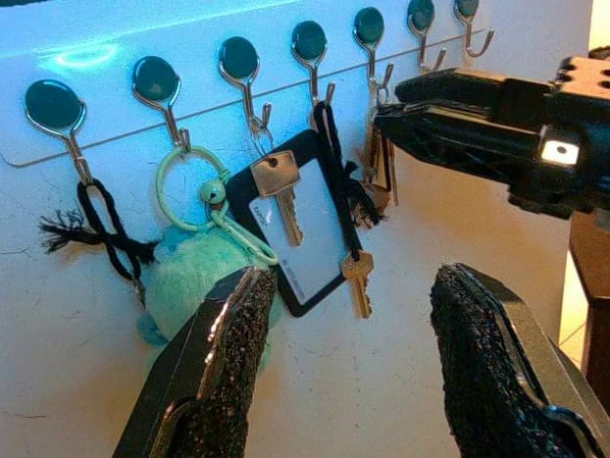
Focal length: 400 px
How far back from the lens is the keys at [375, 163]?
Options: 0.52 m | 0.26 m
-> 0.26 m
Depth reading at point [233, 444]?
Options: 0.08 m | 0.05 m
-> 0.08 m
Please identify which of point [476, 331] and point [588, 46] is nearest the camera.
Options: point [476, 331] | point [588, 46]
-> point [476, 331]
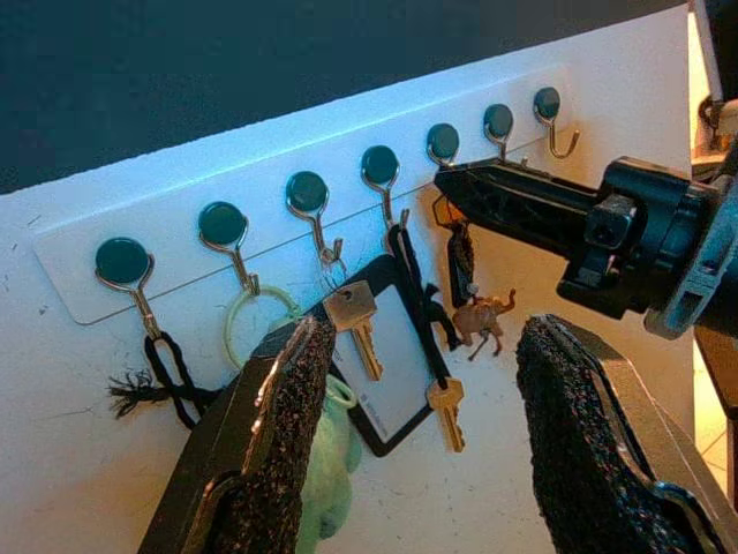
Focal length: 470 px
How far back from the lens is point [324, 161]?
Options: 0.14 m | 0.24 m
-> 0.24 m
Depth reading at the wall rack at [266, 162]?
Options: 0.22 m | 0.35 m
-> 0.22 m
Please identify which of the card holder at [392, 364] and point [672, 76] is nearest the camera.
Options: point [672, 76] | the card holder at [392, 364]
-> the card holder at [392, 364]
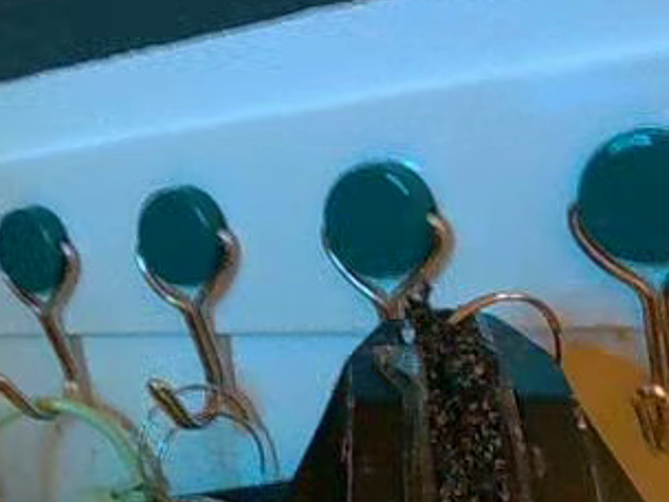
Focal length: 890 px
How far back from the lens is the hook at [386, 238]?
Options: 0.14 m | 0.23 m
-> 0.14 m
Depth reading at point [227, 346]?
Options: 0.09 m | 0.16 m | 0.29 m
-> 0.16 m
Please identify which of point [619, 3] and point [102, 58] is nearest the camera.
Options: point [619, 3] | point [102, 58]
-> point [619, 3]
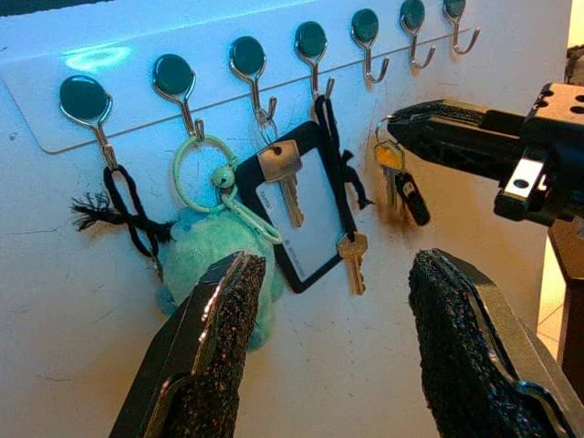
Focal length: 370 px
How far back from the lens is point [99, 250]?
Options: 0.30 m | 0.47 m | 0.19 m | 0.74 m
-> 0.19 m
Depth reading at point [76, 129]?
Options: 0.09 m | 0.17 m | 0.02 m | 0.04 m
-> 0.17 m
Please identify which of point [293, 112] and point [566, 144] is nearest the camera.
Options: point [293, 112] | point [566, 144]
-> point [566, 144]
